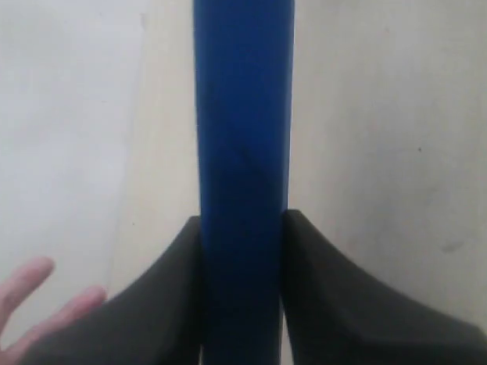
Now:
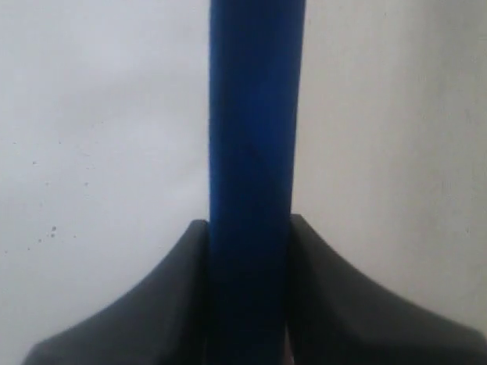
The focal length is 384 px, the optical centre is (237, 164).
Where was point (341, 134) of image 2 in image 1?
hidden
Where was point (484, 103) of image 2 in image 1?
[362, 129]
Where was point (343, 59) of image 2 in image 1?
hidden
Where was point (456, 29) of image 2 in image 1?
[349, 47]
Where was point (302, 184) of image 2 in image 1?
[178, 176]
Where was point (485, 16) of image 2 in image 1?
[378, 41]
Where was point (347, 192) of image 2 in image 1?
hidden
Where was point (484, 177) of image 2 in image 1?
[350, 202]
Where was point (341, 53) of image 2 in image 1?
hidden
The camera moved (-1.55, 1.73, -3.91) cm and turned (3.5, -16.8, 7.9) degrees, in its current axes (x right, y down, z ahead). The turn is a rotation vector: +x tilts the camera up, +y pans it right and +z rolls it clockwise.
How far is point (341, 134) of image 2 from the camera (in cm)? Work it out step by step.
In image 1: hidden, so can't triangulate
Depth by eye ≈ 43.8 cm
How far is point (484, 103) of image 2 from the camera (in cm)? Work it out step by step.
In image 1: (362, 129)
Lens distortion: small
Corrected for the turn = (362, 129) rotated by (-3.5, 16.8, -7.9) degrees = (497, 121)
Parallax in y = 121 − 103 = 18 px
Pixels from centre = 121 − 164 = -43 px
Depth = (focal length × move down − pixels from centre × move ahead) ÷ parallax = (384 × 1.73 − (-43) × (-3.91)) ÷ 18 = (664.32 − 168.13) ÷ 18 = 496.19 ÷ 18 = 27.6 cm
